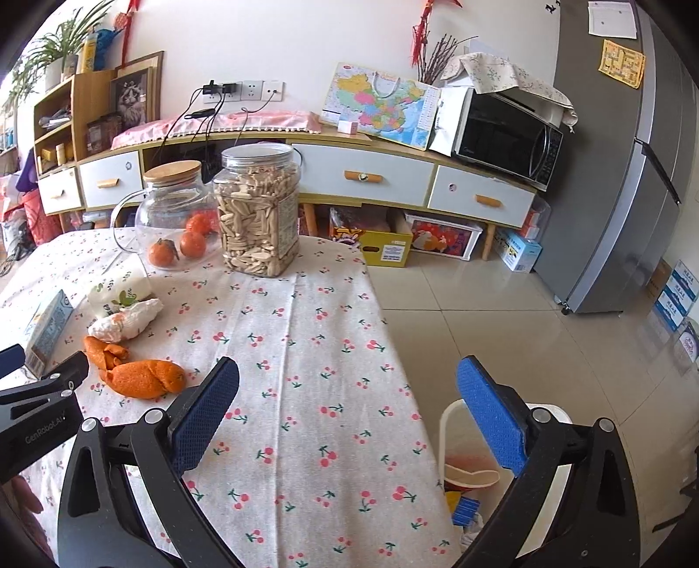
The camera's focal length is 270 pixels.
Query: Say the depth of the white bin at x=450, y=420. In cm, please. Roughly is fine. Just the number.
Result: 27
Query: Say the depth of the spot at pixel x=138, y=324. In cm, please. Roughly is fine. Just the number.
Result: 21
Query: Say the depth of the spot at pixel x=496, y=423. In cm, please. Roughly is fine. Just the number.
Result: 7
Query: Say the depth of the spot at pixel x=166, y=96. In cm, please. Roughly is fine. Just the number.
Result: 72
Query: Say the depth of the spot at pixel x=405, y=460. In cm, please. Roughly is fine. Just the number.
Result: 18
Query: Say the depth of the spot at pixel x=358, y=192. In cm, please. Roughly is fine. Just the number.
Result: 84
